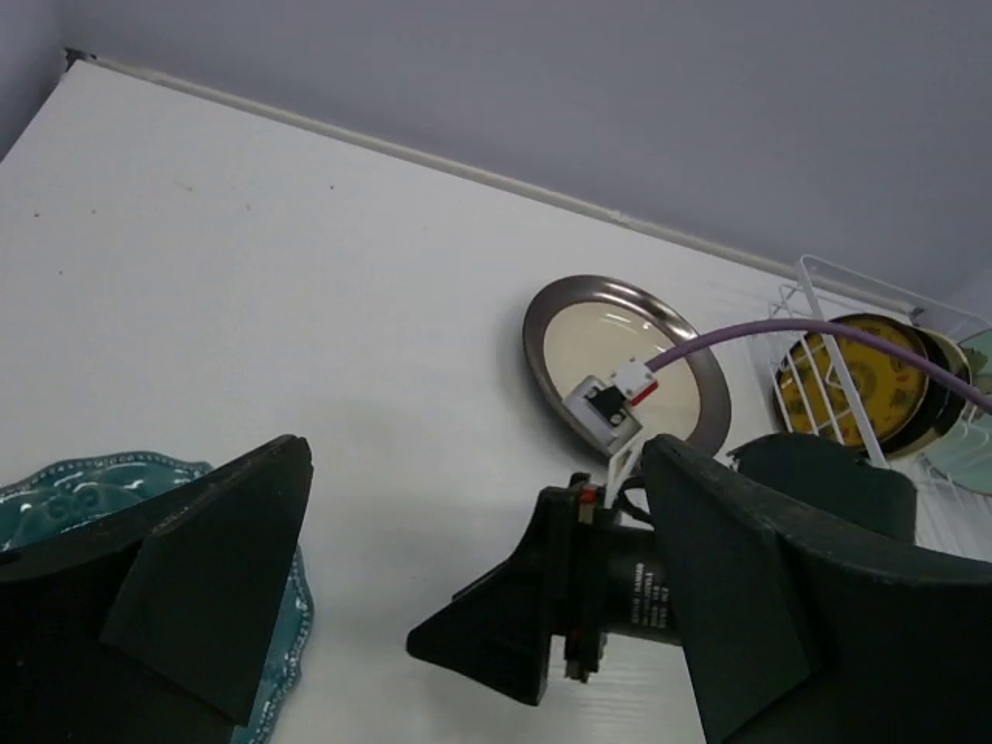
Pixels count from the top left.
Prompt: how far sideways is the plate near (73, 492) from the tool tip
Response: left 9.4 in

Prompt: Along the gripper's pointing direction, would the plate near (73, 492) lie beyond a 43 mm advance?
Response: yep

